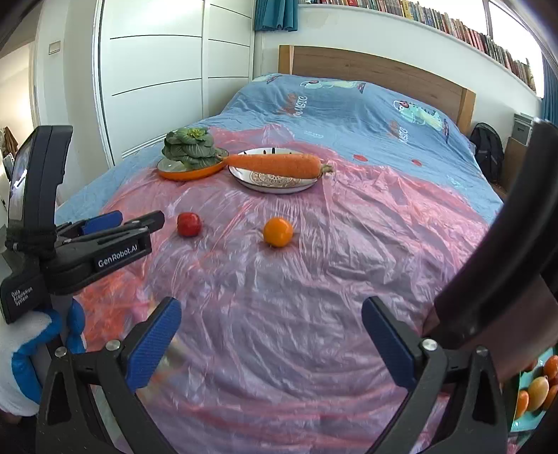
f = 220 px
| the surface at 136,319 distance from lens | 7 in |
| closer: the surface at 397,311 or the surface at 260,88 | the surface at 397,311 |
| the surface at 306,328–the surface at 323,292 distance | 2 in |
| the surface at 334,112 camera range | 36 in |
